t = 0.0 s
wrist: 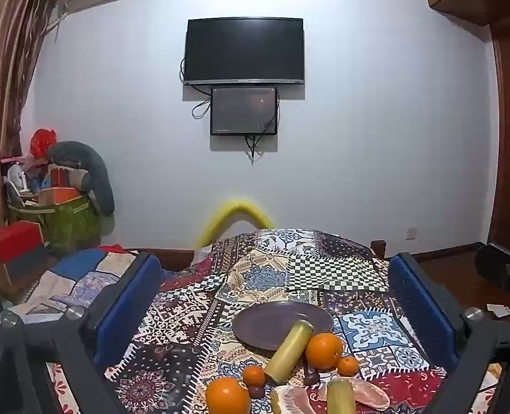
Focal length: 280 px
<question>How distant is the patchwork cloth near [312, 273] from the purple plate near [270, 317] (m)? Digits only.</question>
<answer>0.25</answer>
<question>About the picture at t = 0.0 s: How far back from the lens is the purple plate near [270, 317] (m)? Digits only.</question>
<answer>0.55</answer>
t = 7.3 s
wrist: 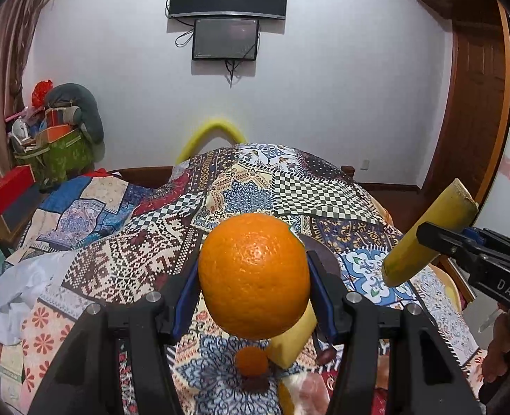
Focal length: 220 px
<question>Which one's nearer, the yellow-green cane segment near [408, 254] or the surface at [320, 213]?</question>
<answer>yellow-green cane segment near [408, 254]</answer>
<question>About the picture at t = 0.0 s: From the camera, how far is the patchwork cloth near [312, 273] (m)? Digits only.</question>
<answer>0.76</answer>
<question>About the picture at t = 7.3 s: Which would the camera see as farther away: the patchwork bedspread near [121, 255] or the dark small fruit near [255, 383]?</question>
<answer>patchwork bedspread</answer>
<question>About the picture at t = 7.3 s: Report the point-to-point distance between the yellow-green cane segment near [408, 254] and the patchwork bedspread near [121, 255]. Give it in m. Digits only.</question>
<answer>0.38</answer>
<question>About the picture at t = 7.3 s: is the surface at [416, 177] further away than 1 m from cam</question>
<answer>Yes</answer>
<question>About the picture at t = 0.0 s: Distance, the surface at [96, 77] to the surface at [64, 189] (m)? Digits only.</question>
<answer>0.80</answer>
